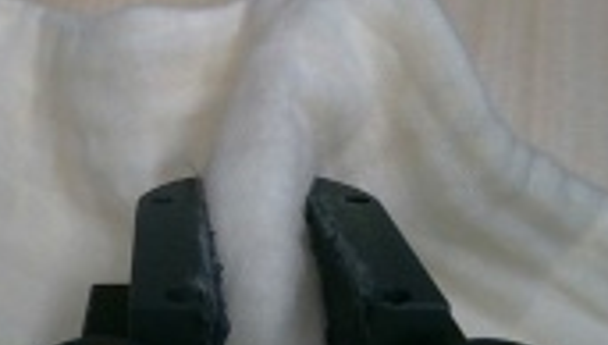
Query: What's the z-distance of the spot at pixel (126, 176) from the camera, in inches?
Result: 4.5 inches
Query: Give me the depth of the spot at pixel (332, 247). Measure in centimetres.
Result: 9.2 centimetres
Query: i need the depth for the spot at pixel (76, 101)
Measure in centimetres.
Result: 12.2 centimetres
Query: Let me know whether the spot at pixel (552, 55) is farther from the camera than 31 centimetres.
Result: no
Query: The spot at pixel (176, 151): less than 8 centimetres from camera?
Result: no
